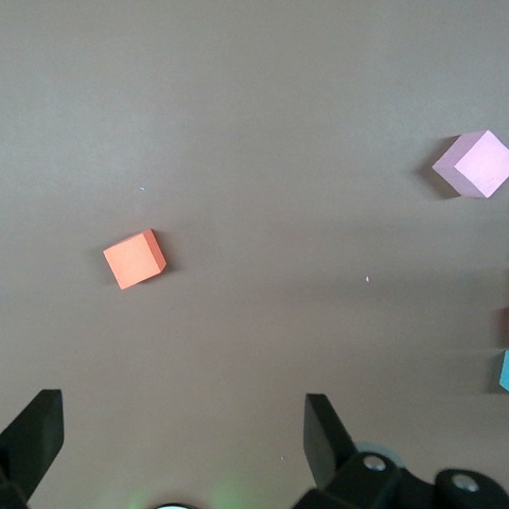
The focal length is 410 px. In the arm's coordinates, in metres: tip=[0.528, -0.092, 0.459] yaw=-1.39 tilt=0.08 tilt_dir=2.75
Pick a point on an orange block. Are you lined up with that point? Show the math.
Orange block: at (135, 259)
Going straight down, the gripper lands at: (216, 252)
Error right in the image ≈ -0.112 m
Error up in the image ≈ 0.001 m
Image right, in the arm's axes = (cos(yaw), sin(yaw)) = (cos(-1.39), sin(-1.39)) = (0.180, -0.984)
Image up, in the arm's axes = (-sin(yaw), cos(yaw)) = (0.984, 0.180)
Move = error right × image right + error up × image up = -0.112 × (0.180, -0.984) + 0.001 × (0.984, 0.180) = (-0.019, 0.110) m
Goal = tip + move = (0.528, -0.092) + (-0.019, 0.110) = (0.509, 0.018) m
Distance to move = √((-0.019)² + 0.110²) = 0.112 m
Lined up (within 0.02 m)? 0.112 ≥ 0.02, so no
